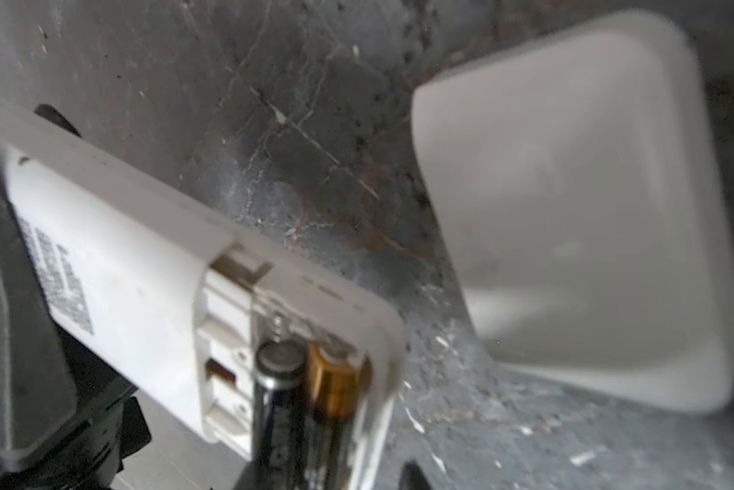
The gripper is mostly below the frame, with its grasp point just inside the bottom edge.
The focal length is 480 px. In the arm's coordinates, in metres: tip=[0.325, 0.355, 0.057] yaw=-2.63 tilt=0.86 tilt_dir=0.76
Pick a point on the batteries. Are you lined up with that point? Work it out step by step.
Batteries: at (329, 417)
Where the gripper would land if it went straight down: (331, 481)
Gap right in the image ≈ -0.001 m
Gap up in the image ≈ 0.019 m
Image right, in the arm's axes = (cos(yaw), sin(yaw)) = (cos(-2.63), sin(-2.63)) = (-0.872, -0.490)
Image up, in the arm's axes = (-sin(yaw), cos(yaw)) = (0.490, -0.872)
Move = gap right × image right + gap up × image up = -0.001 × (-0.872, -0.490) + 0.019 × (0.490, -0.872) = (0.010, -0.016) m
New position = tip + move = (0.325, 0.355) + (0.010, -0.016) = (0.335, 0.339) m
Length of the move = √(0.010² + (-0.016)²) = 0.019 m
Lined up (within 0.02 m)? 0.019 < 0.02, so yes
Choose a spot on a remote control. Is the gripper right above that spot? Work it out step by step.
Remote control: at (120, 254)
Where the gripper would land if it went straight down: (331, 481)
Gap right in the image ≈ -0.047 m
Gap up in the image ≈ 0.032 m
Image right, in the arm's axes = (cos(yaw), sin(yaw)) = (cos(-2.63), sin(-2.63)) = (-0.872, -0.490)
Image up, in the arm's axes = (-sin(yaw), cos(yaw)) = (0.490, -0.872)
Move = gap right × image right + gap up × image up = -0.047 × (-0.872, -0.490) + 0.032 × (0.490, -0.872) = (0.057, -0.005) m
New position = tip + move = (0.325, 0.355) + (0.057, -0.005) = (0.382, 0.350) m
Length of the move = √(0.057² + (-0.005)²) = 0.057 m
Lined up (within 0.02 m)? 0.057 ≥ 0.02, so no
